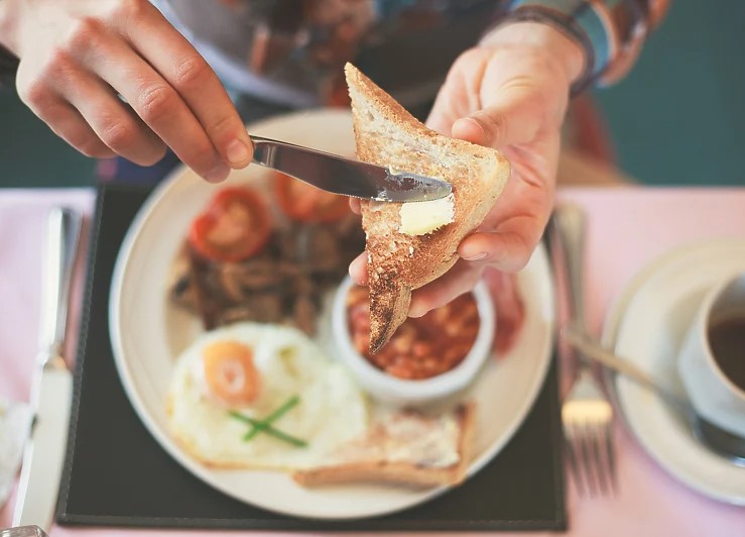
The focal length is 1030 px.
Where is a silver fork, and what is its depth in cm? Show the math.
Location: (586, 386)
Edge pixels: (566, 204), (596, 495)
Apparent span = sqrt((596 - 566)^2 + (495 - 204)^2) = 293 px
True span: about 17.6 cm
Depth = focal length * true span / apparent span = 1030 * 17.6 / 293 = 61.9 cm
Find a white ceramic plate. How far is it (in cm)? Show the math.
Location: (175, 328)
Edge pixels: (115, 277), (523, 419)
Apparent span = sqrt((523 - 115)^2 + (419 - 277)^2) = 432 px
True span: about 26.8 cm
Depth = focal length * true span / apparent span = 1030 * 26.8 / 432 = 63.9 cm
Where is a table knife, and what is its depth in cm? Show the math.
Location: (49, 378)
Edge pixels: (37, 523), (65, 208)
Apparent span = sqrt((65 - 37)^2 + (523 - 208)^2) = 316 px
True span: about 19.1 cm
Depth = focal length * true span / apparent span = 1030 * 19.1 / 316 = 62.3 cm
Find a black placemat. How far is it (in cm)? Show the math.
Location: (182, 500)
Edge pixels: (74, 403), (562, 516)
Apparent span = sqrt((562 - 74)^2 + (516 - 403)^2) = 501 px
True span: about 29.8 cm
Depth = focal length * true span / apparent span = 1030 * 29.8 / 501 = 61.3 cm
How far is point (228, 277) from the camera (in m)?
0.664
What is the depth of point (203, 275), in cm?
66.9
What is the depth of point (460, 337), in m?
0.627
